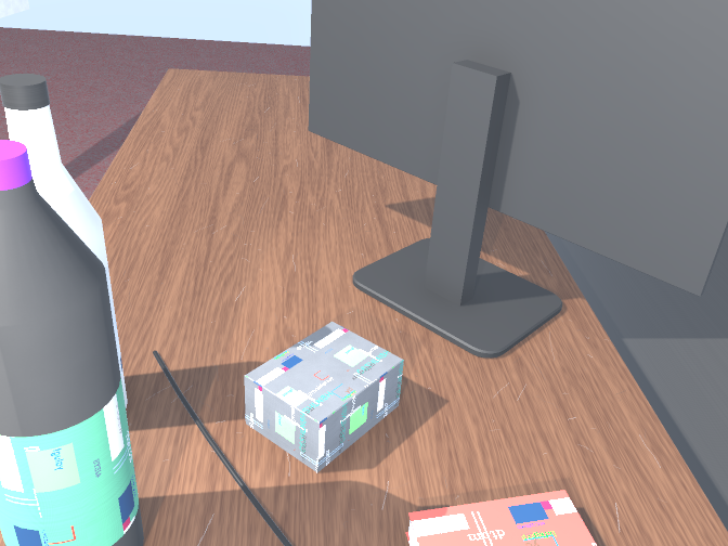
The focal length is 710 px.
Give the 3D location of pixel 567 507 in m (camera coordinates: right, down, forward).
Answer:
(0.162, 0.187, 0.556)

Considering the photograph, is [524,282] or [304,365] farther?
[524,282]

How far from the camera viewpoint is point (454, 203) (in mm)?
774

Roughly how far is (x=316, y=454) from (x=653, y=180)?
1.272ft

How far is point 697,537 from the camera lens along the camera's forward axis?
56.5cm

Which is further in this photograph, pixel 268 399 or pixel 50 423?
pixel 268 399

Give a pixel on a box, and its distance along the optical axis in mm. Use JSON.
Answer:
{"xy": [323, 393], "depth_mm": 604}

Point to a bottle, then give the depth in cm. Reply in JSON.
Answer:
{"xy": [37, 362], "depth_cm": 38.9}

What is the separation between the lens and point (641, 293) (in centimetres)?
87.2

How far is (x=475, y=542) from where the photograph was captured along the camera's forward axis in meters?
0.523

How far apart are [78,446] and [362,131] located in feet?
1.806

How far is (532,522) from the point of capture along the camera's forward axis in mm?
541

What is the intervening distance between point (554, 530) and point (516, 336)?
27.3 centimetres

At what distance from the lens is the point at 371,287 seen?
84.4 cm

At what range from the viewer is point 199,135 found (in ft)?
4.122

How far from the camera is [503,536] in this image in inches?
20.81

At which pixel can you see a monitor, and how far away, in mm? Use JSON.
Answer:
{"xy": [549, 135], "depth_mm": 693}

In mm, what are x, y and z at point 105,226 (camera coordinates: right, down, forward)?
(-342, -61, 951)

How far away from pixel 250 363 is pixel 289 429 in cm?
13.6

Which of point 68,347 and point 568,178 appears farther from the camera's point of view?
point 568,178
